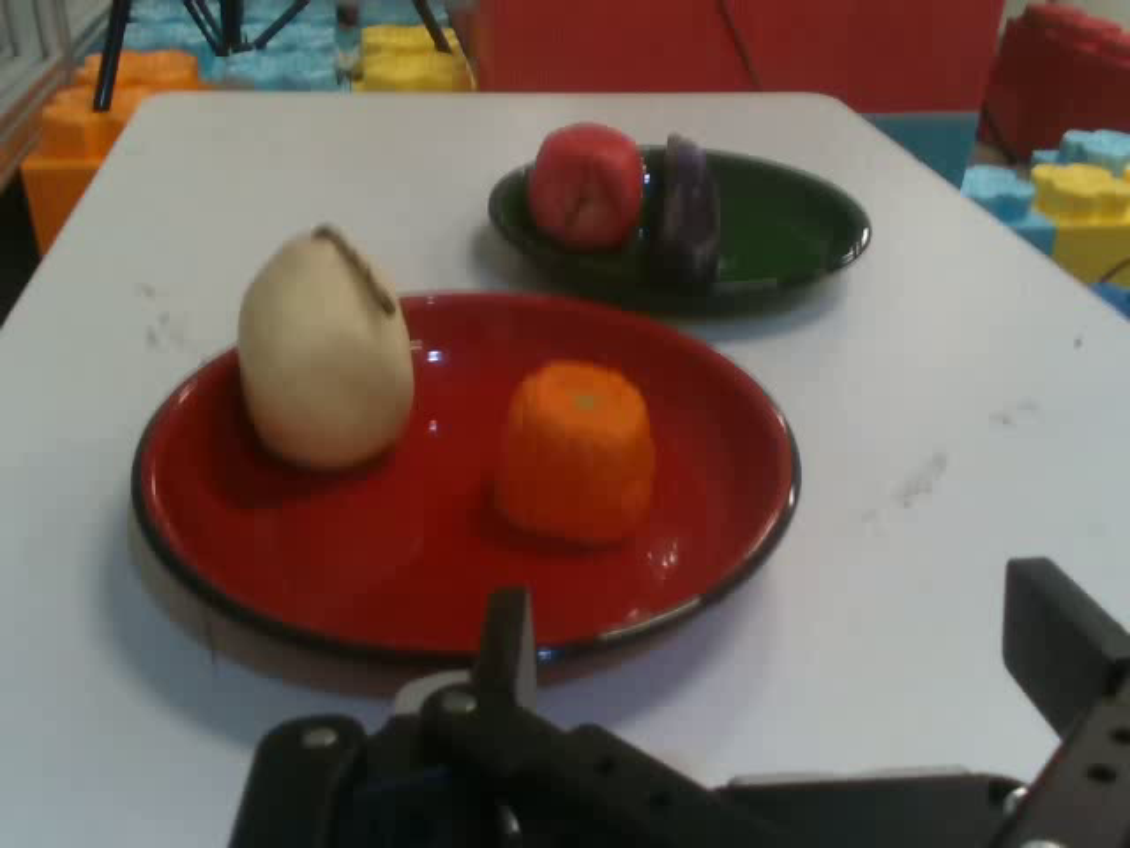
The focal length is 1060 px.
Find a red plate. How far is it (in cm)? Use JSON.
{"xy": [375, 560], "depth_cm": 39.1}
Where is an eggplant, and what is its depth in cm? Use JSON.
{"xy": [689, 234], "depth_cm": 57.5}
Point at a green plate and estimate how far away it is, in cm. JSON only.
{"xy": [795, 228], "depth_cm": 66.7}
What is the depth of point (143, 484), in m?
0.372
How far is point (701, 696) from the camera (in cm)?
34.5
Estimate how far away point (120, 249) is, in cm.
61.8
